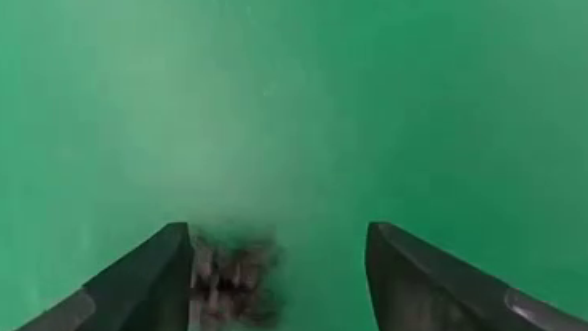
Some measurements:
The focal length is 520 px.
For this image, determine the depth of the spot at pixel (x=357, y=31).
approximately 5.3 inches

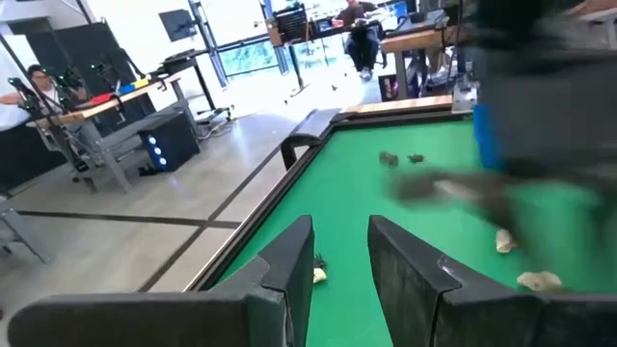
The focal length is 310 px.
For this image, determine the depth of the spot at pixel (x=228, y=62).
approximately 172.8 inches

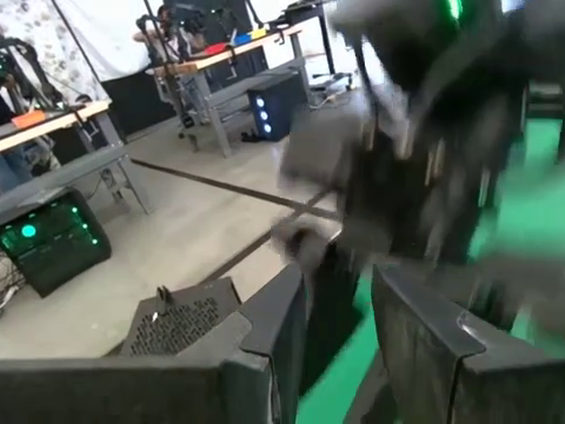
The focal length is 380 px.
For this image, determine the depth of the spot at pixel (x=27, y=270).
approximately 87.5 inches

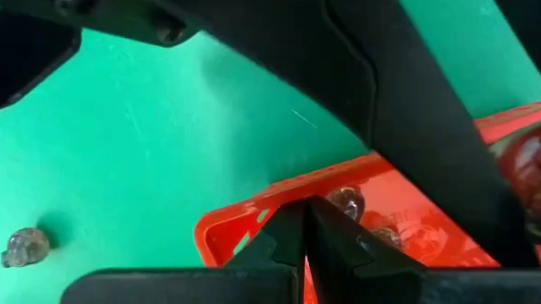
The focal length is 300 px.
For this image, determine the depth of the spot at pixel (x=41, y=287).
approximately 5.9 inches

